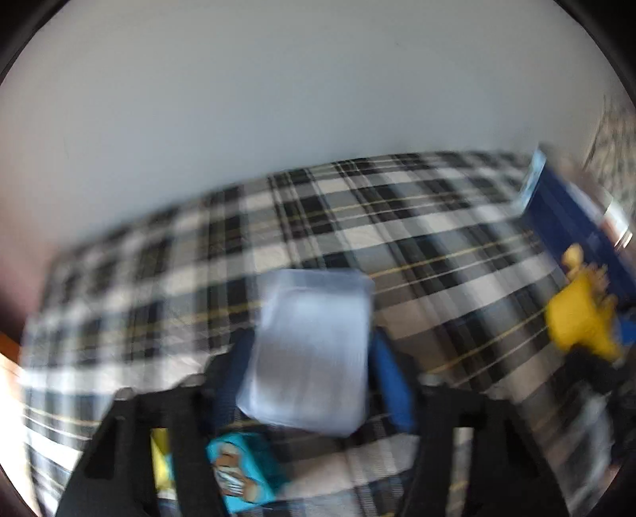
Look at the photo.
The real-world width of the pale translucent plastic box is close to 5 cm.
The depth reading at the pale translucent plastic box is 10 cm.
